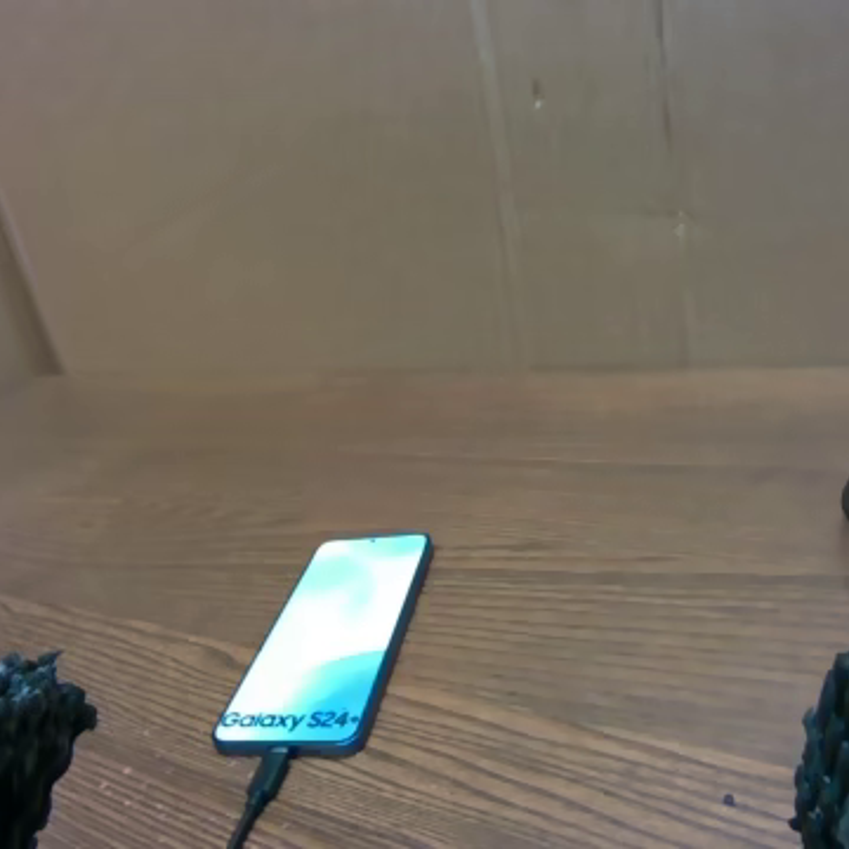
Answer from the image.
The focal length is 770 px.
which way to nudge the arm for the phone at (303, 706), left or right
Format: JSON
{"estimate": "left"}
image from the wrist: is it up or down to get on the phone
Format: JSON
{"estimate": "down"}
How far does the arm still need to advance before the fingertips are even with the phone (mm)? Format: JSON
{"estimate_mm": 197}
